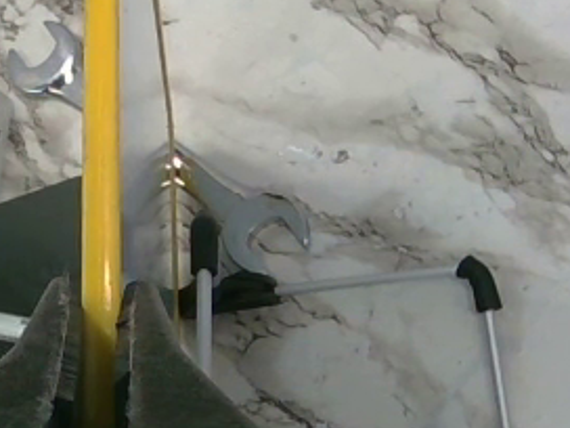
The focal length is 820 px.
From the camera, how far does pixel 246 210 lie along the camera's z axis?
1.396ft

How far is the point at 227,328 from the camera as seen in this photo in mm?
414

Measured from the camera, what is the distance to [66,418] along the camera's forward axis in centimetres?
8.3

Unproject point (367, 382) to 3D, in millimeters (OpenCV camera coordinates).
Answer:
(37, 78, 393)

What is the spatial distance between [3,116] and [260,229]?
0.585 feet

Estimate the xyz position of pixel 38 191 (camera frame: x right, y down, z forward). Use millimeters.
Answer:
(-134, -12, 435)

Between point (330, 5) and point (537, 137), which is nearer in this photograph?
point (537, 137)

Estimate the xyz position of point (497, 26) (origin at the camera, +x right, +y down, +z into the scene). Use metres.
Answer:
(0.104, -0.094, 0.428)

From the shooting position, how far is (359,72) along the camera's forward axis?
43.8 centimetres

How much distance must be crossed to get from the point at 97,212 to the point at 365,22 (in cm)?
33.8

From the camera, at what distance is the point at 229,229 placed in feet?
1.39

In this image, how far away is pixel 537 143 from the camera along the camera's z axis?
40.7cm

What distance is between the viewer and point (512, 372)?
38.1 centimetres

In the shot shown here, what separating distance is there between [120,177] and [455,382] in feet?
0.92

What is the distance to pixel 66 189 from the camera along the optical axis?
431mm

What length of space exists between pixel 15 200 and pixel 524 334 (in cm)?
26.4

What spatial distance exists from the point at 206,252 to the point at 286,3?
0.15 meters

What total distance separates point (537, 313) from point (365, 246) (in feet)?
0.27

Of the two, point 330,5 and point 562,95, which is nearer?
point 562,95

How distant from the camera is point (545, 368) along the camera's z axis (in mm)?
379

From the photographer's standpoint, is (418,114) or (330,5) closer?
(418,114)
